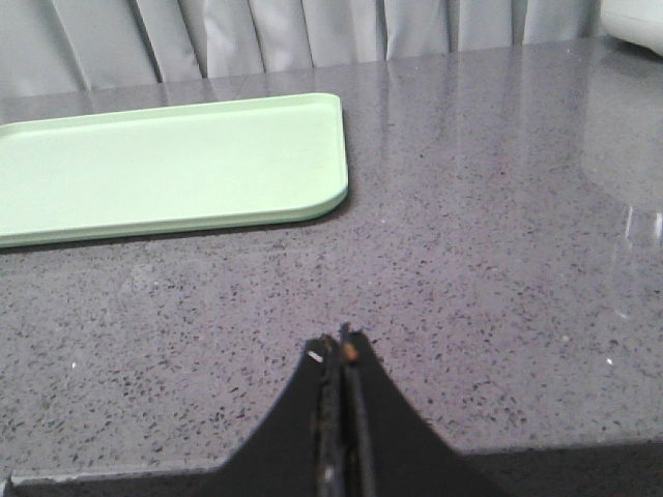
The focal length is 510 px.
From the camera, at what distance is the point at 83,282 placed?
0.941 feet

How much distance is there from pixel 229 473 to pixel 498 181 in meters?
0.313

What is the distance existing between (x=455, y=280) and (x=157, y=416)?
148mm

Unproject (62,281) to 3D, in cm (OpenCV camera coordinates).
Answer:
(-15.0, 2.5, 29.0)

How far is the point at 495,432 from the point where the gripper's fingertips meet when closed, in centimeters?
8.8

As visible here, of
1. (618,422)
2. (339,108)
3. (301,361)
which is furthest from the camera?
(339,108)

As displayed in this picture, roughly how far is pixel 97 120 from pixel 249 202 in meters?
0.293

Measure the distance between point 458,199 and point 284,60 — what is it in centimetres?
47.9

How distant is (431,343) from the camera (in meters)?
0.216

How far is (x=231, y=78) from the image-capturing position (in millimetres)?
720

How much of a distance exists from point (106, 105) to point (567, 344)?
2.036 feet

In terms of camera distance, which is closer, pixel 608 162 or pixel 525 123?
pixel 608 162

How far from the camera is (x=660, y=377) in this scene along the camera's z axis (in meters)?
0.189

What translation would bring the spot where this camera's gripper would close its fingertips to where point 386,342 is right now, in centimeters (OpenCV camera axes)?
(2.2, 1.4, 10.3)

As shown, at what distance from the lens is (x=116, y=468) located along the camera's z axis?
7.05 inches

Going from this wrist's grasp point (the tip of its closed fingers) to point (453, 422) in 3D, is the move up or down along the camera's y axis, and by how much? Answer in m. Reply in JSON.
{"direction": "down", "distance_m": 0.034}

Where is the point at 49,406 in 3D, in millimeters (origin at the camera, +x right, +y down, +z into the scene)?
(-113, 69, 208)

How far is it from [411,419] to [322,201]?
0.782 feet

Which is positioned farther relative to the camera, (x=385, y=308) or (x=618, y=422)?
(x=385, y=308)

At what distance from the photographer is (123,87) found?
2.422 ft

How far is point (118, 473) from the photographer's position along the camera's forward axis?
178 mm

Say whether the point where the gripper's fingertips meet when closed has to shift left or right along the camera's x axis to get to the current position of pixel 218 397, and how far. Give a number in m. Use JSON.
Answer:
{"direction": "left", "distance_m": 0.046}

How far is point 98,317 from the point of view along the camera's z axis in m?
0.257

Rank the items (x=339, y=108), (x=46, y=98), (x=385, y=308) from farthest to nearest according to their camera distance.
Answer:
(x=46, y=98), (x=339, y=108), (x=385, y=308)

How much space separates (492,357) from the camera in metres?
0.206

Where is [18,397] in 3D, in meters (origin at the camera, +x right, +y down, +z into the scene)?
(-0.129, 0.067, 0.214)

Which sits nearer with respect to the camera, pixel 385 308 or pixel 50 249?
pixel 385 308
